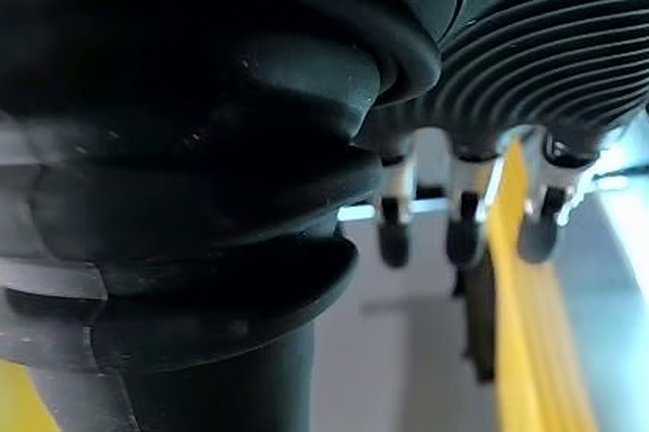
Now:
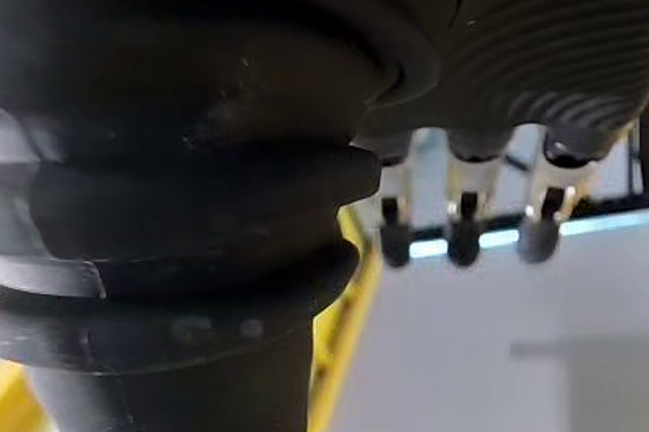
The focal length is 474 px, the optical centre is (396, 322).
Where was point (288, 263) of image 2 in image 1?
on the gripper
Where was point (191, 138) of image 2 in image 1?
on the gripper
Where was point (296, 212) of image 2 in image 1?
on the gripper
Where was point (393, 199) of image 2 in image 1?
on the gripper
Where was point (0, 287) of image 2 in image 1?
on the gripper
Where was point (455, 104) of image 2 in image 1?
on the gripper
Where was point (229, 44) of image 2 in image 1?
on the gripper
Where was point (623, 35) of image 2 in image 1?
on the gripper
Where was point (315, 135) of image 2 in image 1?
on the gripper
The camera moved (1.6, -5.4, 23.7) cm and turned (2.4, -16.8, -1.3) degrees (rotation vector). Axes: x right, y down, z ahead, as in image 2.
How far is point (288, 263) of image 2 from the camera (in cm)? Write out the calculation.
In image 1: it moves with the camera, so can't triangulate
Depth by eye ≈ 6.4 cm
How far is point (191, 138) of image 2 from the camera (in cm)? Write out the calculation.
In image 1: it moves with the camera, so can't triangulate
Depth by eye ≈ 5.0 cm
